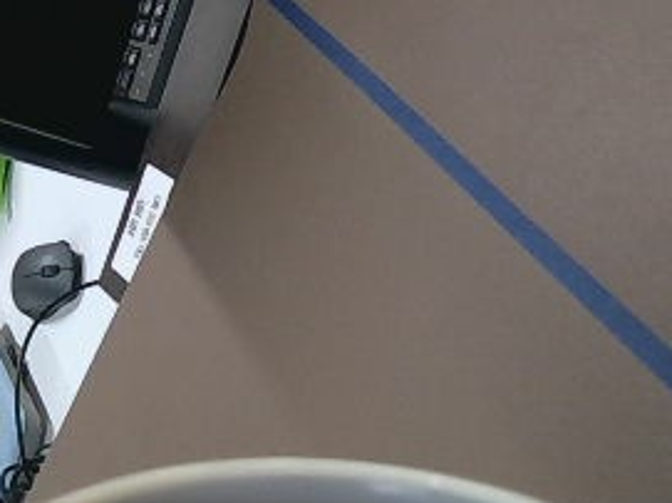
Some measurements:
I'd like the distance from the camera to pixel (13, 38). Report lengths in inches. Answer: ~27 in.
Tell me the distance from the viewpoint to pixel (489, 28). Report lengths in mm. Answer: ~499 mm.
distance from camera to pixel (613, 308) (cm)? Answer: ~41 cm.
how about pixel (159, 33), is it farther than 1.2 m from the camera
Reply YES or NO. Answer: NO.
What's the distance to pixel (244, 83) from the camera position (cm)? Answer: ~65 cm.
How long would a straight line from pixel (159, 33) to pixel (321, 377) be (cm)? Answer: ~40 cm.
